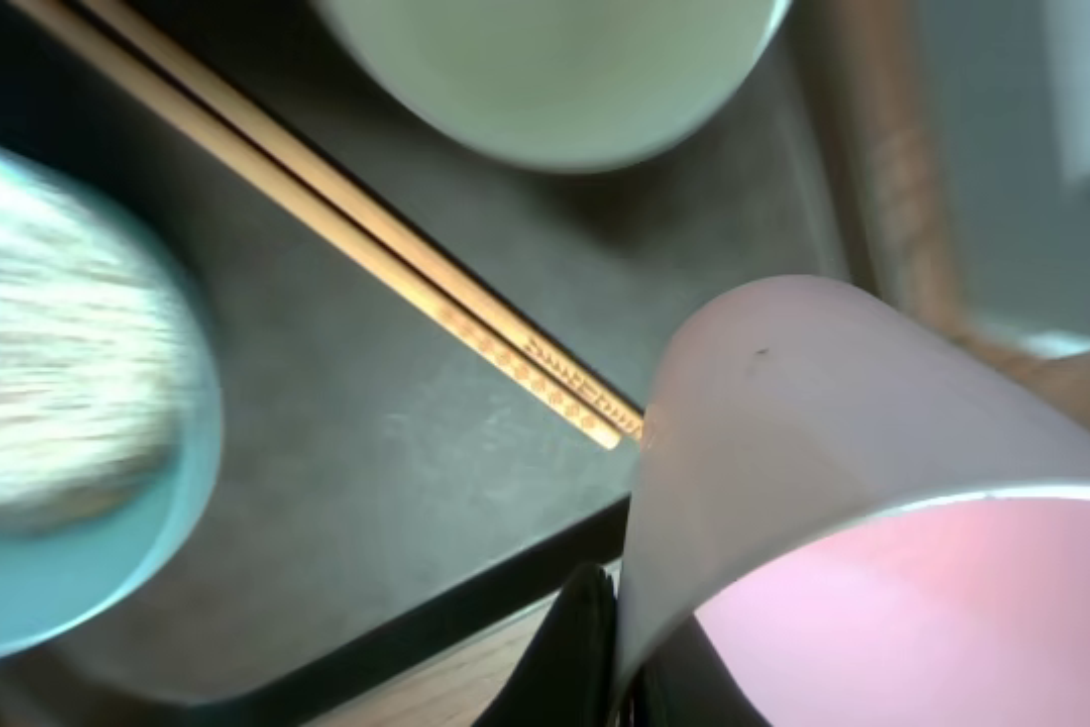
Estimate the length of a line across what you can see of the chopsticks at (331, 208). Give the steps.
Physical size ≈ 1.7 cm
Edge pixels: (315, 230), (354, 178)
Apparent size = √((354 - 315)² + (230 - 178)²) = 65 px
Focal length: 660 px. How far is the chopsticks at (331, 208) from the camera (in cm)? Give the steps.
Distance from the camera = focal length × physical size / apparent size = 660 × 1.7 / 65 = 17.3 cm
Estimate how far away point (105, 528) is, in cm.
16.4
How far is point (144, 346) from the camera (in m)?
0.160
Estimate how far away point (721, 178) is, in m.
0.199
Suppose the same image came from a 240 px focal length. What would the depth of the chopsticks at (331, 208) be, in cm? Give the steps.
Distance from the camera = focal length × physical size / apparent size = 240 × 1.7 / 65 = 6.3 cm
